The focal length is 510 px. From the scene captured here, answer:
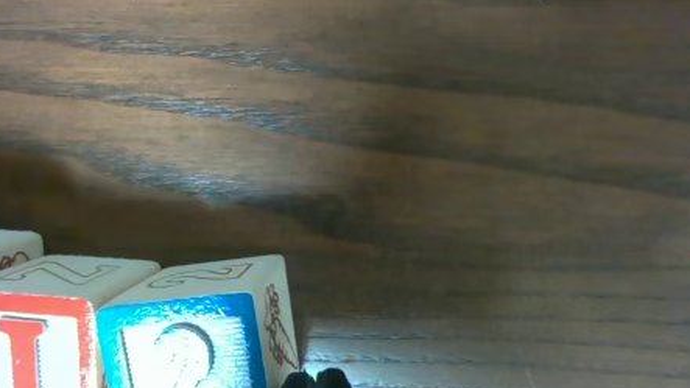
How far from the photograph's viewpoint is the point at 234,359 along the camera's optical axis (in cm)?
8.3

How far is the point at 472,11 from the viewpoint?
4.18 inches

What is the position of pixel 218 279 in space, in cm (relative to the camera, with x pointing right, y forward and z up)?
(-2.4, 9.5, -1.6)

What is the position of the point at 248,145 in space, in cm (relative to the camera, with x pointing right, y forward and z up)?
(-2.1, 11.1, 1.1)

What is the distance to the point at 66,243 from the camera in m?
0.115

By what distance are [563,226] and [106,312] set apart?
0.299ft

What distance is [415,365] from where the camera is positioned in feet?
0.371

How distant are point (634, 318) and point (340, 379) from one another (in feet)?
0.220

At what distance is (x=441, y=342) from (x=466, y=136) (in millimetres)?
45

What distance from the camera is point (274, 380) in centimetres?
8.8

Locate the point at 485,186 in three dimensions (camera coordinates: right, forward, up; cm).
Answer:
(2.9, 10.9, 0.1)

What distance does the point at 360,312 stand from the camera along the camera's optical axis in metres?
0.113

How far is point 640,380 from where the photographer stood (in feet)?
0.363

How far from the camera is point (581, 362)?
11.1 cm

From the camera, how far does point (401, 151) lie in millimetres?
109

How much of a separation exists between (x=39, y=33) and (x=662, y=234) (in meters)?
0.141

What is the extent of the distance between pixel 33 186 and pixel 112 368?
0.182ft
